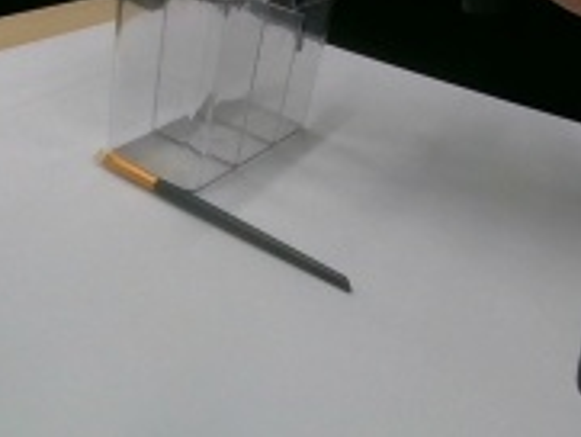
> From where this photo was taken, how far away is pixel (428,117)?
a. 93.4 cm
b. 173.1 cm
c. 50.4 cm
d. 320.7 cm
c
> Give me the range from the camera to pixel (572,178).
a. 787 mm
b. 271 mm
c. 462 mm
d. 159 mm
c
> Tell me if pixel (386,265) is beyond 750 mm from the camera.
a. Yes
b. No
b
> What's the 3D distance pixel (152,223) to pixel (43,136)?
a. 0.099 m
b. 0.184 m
a
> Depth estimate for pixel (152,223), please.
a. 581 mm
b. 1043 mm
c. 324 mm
c
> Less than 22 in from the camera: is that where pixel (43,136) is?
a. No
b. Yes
b
